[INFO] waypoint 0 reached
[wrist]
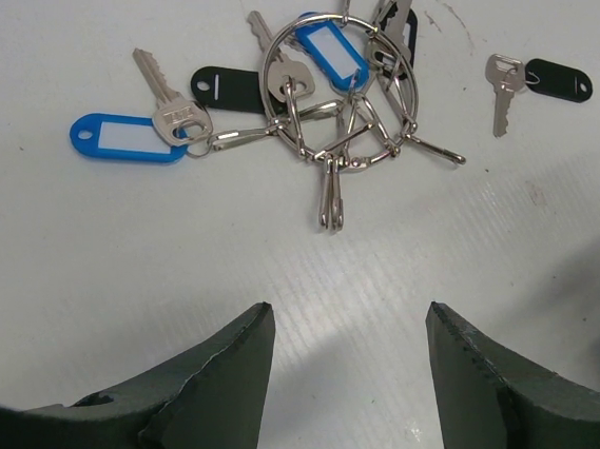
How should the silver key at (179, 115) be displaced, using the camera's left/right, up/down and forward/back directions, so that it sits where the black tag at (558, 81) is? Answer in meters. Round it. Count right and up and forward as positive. +0.20, +0.04, +0.06
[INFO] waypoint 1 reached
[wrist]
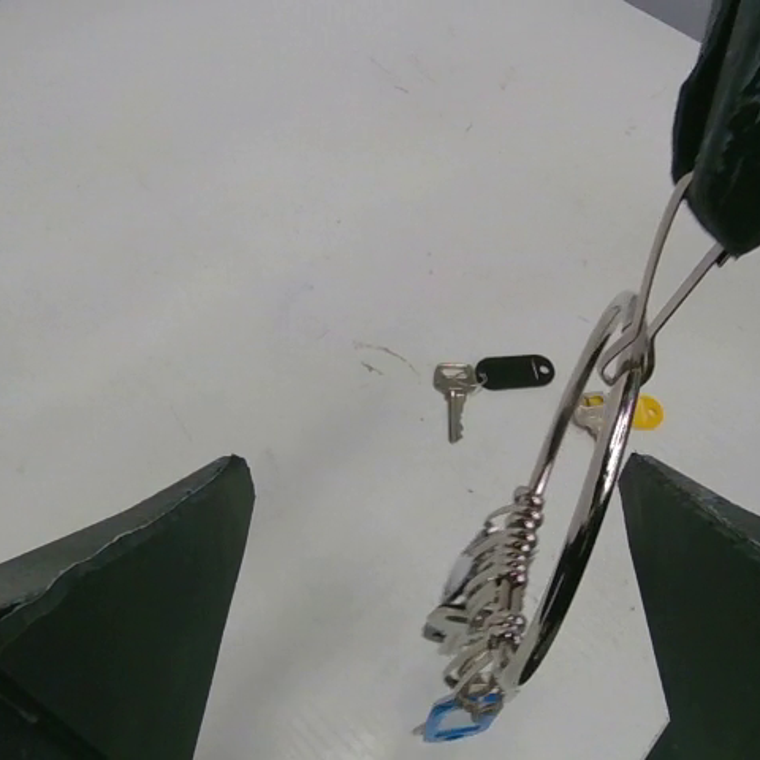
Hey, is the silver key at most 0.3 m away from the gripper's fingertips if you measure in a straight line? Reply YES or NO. YES.
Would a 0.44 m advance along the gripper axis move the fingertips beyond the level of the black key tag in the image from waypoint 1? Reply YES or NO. YES.
